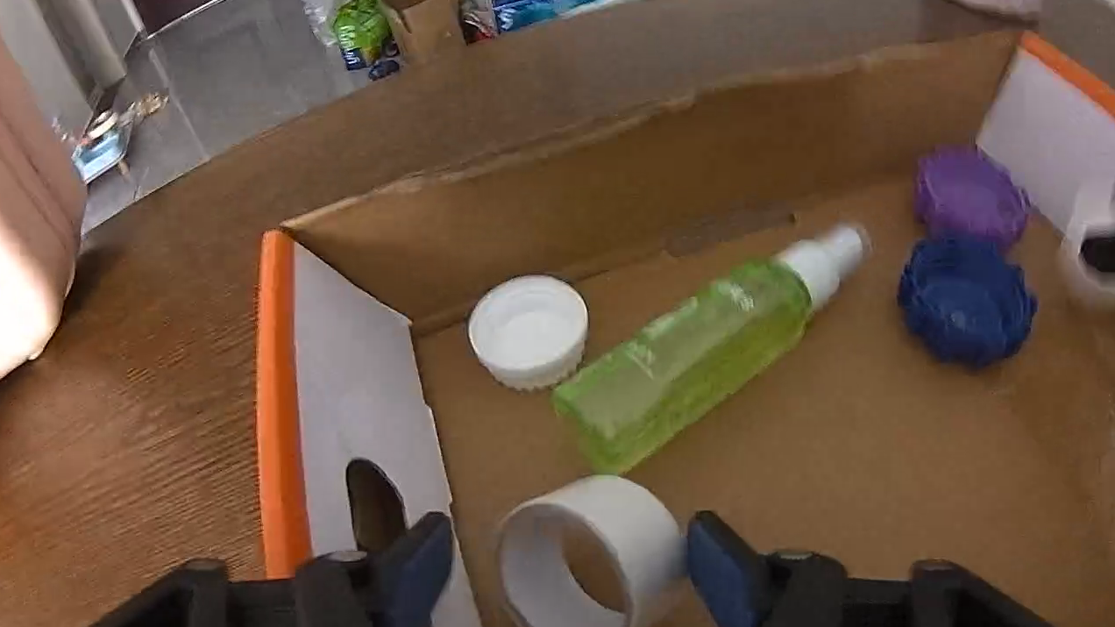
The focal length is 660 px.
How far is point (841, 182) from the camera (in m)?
0.25
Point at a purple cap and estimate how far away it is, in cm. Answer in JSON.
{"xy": [969, 190], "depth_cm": 22.5}
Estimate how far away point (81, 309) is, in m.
0.30
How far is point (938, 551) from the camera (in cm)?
16.6
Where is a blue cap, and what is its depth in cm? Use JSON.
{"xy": [967, 300], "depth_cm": 19.8}
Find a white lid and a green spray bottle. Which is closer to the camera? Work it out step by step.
White lid: at (528, 331), depth ~ 21.9 cm
Green spray bottle: at (689, 350), depth ~ 18.8 cm
Depths: 18.8 < 21.9
Answer: green spray bottle
